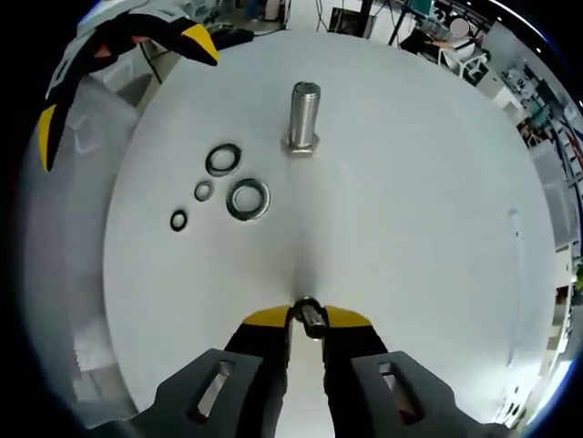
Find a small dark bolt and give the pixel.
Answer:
(310,321)

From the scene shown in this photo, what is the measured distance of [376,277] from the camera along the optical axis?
0.139m

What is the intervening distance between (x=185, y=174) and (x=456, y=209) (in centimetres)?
28.5

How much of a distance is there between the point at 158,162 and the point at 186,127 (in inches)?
2.01

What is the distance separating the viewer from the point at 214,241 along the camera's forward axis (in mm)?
140

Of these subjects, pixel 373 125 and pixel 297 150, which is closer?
pixel 297 150

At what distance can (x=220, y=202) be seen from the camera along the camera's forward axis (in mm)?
149

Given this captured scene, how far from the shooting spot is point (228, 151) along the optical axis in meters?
0.162

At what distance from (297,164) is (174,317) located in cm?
16.8

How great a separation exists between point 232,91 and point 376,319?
28.4 centimetres

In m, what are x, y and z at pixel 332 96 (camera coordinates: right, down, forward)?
(0.039, -0.151, 0.193)

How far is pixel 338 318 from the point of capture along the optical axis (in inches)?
3.58

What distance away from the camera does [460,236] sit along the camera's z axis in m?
0.155

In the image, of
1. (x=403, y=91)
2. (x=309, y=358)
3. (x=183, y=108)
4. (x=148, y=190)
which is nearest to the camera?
(x=309, y=358)

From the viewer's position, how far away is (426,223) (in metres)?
0.155

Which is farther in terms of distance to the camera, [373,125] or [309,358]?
[373,125]

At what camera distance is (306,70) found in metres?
0.207

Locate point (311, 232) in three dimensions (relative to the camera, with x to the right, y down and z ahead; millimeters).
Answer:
(9, 7, 146)
